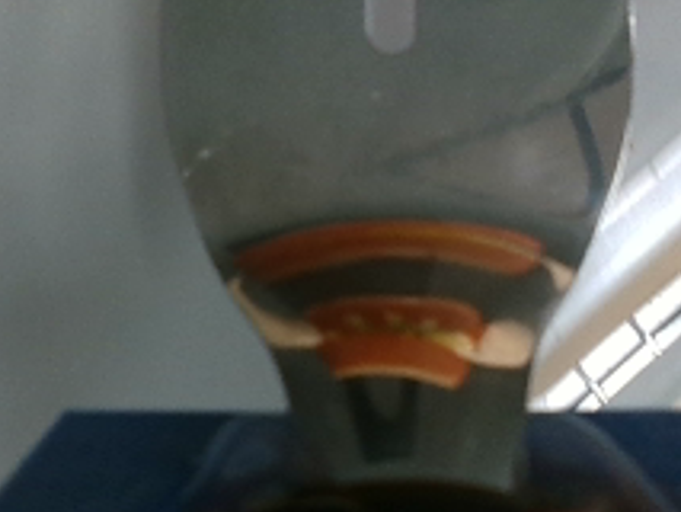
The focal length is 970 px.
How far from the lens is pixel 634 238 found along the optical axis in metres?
0.143

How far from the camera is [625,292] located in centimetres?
14.5

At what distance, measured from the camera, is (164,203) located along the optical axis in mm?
144

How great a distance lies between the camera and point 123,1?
148 millimetres

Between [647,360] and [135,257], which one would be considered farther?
[647,360]

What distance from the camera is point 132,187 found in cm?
14.5

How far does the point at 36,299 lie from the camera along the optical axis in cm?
14.4

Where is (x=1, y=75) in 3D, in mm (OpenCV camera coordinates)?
(-51, -27, 148)

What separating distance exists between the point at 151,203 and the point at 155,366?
0.024m

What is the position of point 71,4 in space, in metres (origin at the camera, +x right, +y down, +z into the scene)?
(-0.041, -0.038, 0.148)

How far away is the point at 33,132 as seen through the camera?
5.77 inches

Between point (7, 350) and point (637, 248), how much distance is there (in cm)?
9.3

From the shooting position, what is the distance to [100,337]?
14.3 centimetres

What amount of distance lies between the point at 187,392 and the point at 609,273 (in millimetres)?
63

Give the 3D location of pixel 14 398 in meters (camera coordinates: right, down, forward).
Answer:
(-0.048, 0.021, 0.143)

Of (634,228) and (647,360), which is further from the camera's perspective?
(647,360)

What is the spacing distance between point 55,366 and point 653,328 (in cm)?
20.2

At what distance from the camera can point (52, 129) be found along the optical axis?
0.147m
